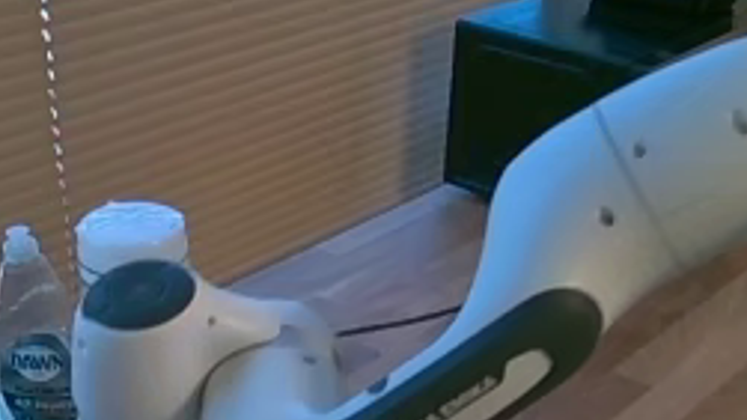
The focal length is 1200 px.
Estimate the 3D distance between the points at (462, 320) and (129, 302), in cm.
20.7
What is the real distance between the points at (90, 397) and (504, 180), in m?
0.288
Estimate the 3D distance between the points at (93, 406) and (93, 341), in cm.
4.8
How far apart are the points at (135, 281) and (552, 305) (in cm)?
25.9
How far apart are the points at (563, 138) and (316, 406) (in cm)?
21.5
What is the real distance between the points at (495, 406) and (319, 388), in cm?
11.9
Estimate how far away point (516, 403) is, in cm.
68.8
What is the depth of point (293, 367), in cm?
75.9
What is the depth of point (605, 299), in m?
0.682
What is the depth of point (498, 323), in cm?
66.8
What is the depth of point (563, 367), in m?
0.680
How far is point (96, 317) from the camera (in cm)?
74.7
